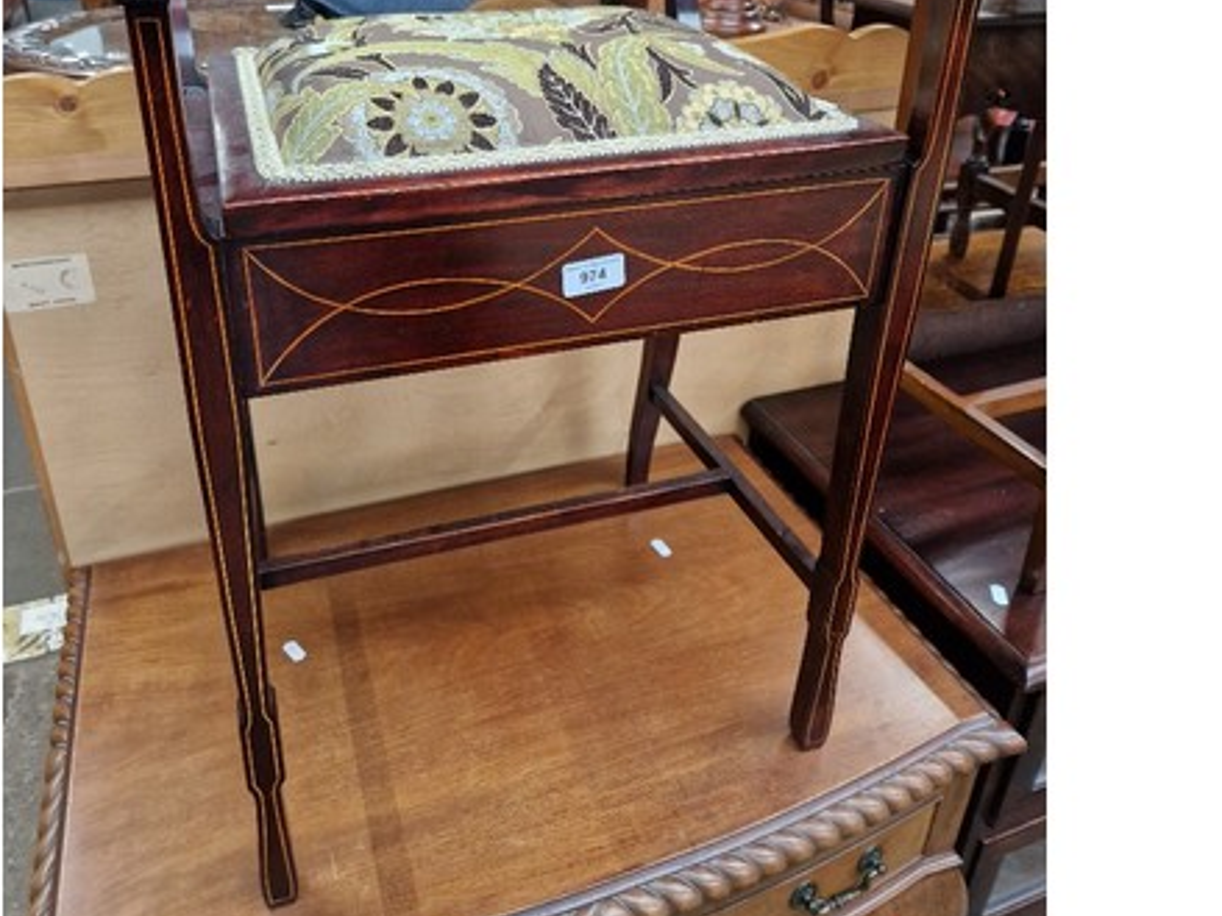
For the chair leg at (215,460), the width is 3.2 cm.
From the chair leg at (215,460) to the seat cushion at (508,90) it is 30.7 cm.
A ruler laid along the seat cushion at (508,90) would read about 41.0 cm.
